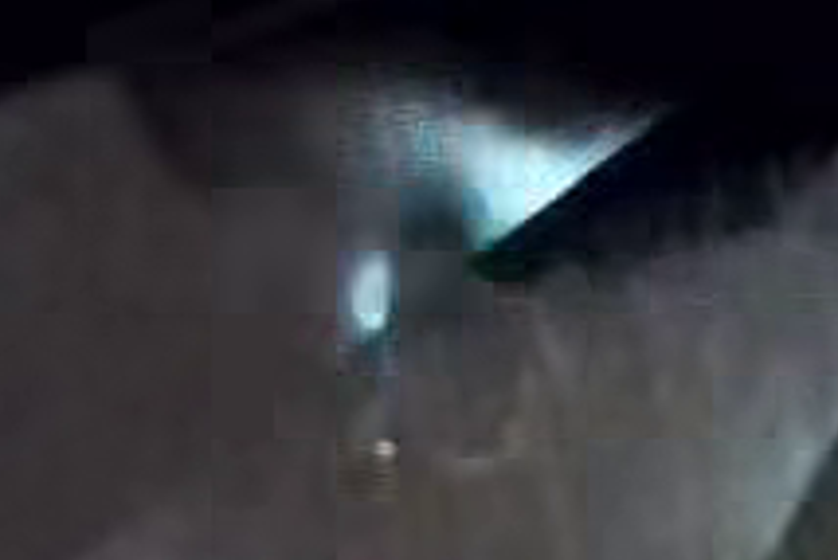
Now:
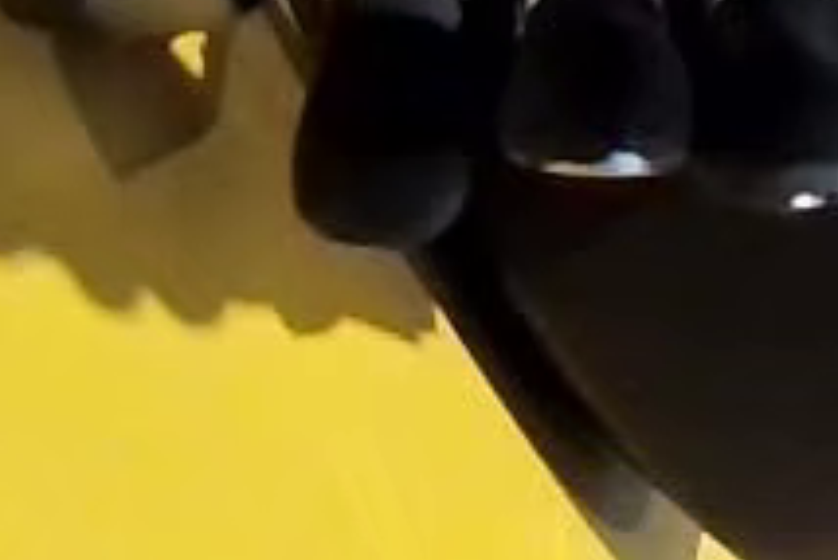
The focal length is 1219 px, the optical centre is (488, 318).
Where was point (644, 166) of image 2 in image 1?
moved
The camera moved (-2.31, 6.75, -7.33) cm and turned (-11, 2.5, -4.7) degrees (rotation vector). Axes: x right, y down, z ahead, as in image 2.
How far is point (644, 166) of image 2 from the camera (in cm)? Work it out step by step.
In image 1: it moved, so can't triangulate
Depth ≈ 9.7 cm
